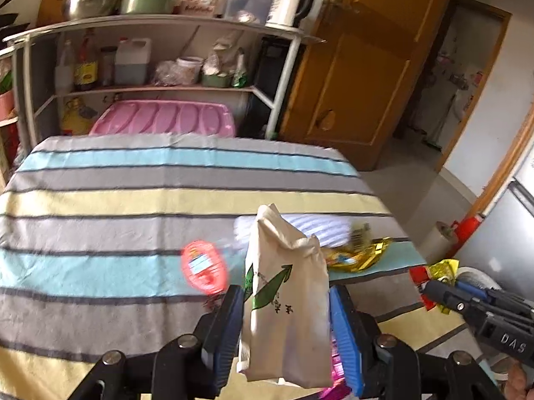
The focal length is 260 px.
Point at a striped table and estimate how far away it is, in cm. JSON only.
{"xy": [77, 238], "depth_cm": 20.4}
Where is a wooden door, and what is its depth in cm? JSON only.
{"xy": [366, 51], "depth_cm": 104.7}
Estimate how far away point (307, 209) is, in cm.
34.3
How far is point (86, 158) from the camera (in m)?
0.290
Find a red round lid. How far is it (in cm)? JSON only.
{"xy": [204, 267], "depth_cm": 20.3}
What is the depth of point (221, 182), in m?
0.335
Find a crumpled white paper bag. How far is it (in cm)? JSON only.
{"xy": [285, 306], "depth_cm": 10.8}
